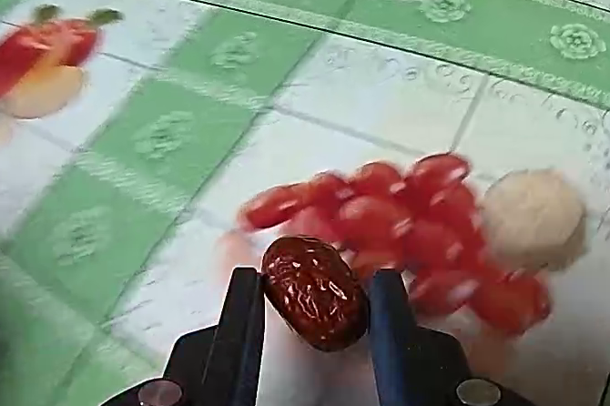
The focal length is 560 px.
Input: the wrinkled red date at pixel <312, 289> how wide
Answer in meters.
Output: 0.018 m
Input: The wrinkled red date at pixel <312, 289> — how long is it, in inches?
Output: About 1.1 in, I think.
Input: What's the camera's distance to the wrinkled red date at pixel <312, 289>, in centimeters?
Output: Maybe 12.0 cm.
